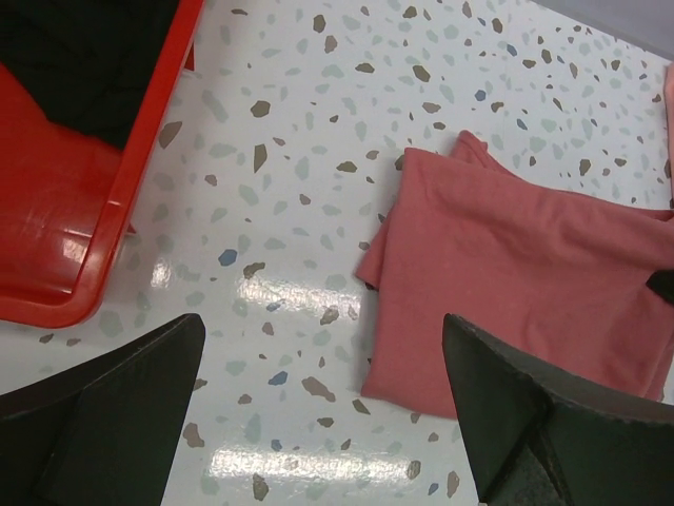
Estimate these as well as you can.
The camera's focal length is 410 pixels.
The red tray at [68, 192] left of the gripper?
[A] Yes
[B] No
A

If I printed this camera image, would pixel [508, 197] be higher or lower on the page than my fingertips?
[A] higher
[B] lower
A

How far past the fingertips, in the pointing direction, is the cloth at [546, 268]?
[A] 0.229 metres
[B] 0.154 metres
B

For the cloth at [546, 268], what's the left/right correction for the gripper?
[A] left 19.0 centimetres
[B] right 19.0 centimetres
B

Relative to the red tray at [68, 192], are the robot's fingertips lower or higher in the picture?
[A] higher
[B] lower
B

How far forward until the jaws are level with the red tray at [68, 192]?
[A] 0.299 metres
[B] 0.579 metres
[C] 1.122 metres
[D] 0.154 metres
D

